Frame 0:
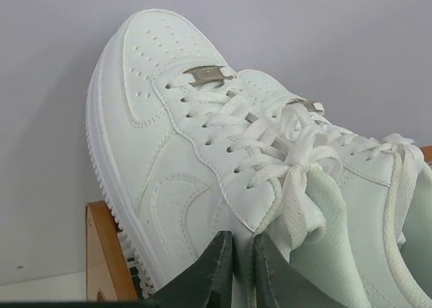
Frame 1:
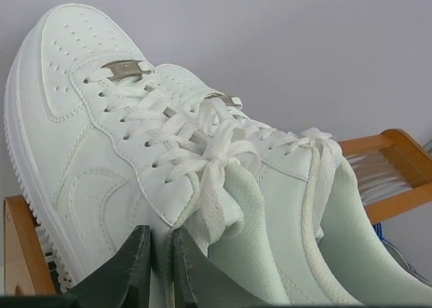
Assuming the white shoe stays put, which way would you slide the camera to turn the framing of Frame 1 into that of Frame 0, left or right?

Left

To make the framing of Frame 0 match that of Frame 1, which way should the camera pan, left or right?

Right

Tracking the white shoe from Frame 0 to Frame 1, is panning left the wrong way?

No

